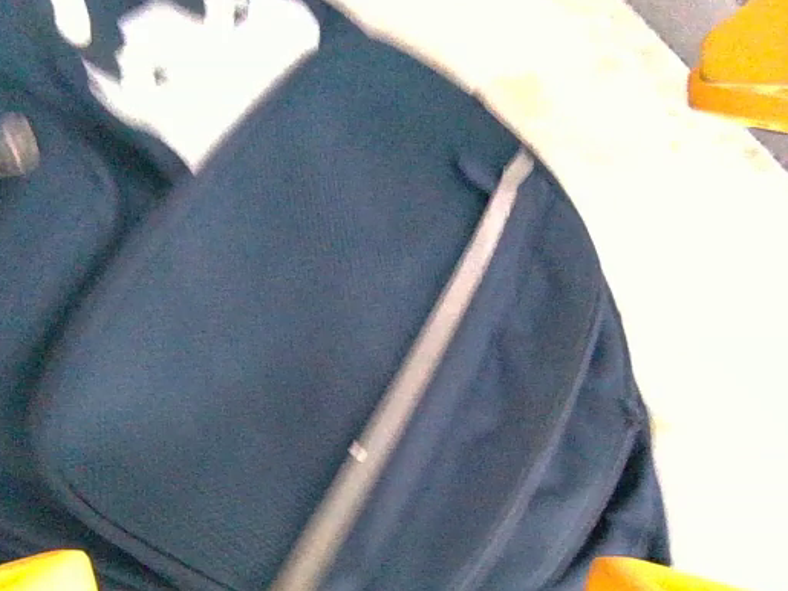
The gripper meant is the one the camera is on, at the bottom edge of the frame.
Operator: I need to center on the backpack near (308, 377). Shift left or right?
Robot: left
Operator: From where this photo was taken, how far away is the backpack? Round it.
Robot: 8 inches
